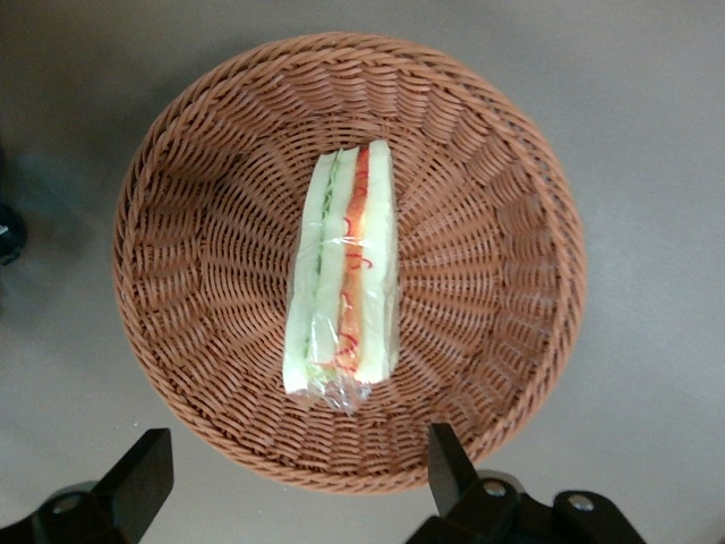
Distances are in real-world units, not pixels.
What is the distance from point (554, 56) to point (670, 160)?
102mm

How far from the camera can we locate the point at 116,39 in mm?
298

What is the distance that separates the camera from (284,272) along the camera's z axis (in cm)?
31.1

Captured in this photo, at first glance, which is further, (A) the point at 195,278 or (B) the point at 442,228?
(A) the point at 195,278

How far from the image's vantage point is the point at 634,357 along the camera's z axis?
12.67 inches

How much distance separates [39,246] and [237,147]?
19.0 cm

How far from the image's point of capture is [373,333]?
0.209 metres

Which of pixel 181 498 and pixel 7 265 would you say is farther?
pixel 181 498

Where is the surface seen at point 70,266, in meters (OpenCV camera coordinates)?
(-0.234, -0.009, 0.346)

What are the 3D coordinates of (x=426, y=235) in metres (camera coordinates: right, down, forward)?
(0.041, -0.029, 0.294)

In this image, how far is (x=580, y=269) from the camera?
0.252 m

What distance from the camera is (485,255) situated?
29.8 cm

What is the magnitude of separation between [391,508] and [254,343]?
18.7 cm

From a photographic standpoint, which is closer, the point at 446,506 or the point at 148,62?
the point at 446,506

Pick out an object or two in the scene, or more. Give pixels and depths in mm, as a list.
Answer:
- sandwich (341, 277): 222 mm
- basket (204, 192): 300 mm

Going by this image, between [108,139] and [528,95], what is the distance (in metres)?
0.295

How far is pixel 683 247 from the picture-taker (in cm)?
29.9

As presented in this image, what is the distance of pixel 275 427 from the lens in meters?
0.328
